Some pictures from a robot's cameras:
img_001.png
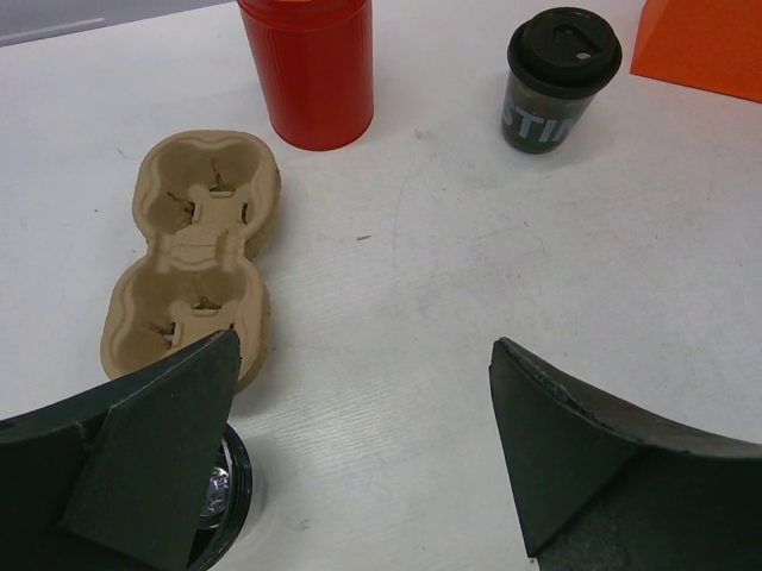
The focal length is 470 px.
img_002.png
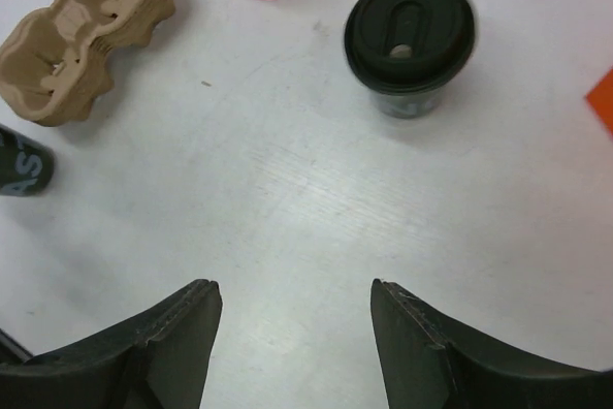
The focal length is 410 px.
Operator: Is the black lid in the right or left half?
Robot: right
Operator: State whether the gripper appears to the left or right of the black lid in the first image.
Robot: left
